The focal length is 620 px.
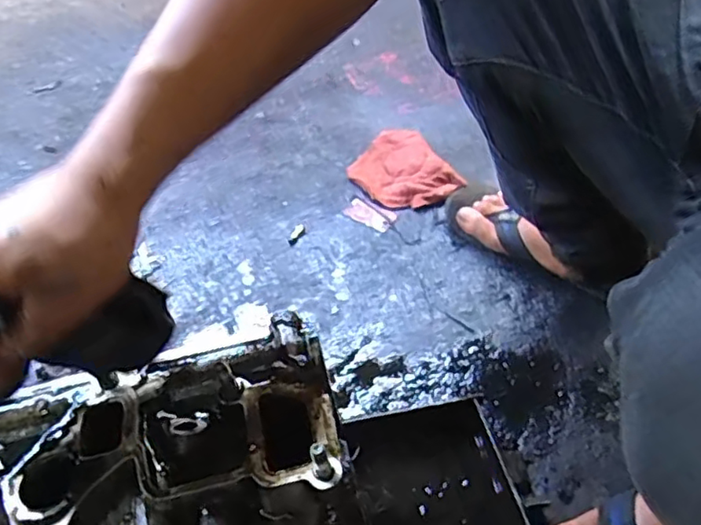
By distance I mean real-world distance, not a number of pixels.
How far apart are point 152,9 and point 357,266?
89.6 centimetres

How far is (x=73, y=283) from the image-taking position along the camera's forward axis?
0.959 feet

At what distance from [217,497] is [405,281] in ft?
1.562

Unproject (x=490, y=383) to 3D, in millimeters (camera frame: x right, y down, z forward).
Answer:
(153, 132, 676)

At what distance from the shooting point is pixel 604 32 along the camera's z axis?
42.5cm

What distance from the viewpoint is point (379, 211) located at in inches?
33.96

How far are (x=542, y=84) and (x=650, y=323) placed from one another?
0.289m

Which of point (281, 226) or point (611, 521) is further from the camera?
point (281, 226)

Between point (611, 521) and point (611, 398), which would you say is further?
point (611, 398)

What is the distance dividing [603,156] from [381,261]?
1.181 ft

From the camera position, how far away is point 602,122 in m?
0.466

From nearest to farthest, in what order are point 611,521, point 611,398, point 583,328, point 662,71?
point 662,71, point 611,521, point 611,398, point 583,328

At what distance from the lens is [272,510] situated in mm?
334

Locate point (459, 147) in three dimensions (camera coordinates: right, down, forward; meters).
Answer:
(0.170, -0.179, 0.964)

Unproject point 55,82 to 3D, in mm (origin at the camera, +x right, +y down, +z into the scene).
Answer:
(-525, -319, 1100)

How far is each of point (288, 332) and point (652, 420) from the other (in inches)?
8.38

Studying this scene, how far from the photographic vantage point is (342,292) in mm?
772

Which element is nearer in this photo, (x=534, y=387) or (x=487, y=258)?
(x=534, y=387)

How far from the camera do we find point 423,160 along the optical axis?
0.896 meters

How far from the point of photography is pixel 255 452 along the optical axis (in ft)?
1.117

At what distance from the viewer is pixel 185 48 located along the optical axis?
30.0 centimetres

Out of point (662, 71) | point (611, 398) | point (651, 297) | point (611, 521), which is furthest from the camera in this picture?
point (611, 398)

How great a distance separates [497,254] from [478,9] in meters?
0.401
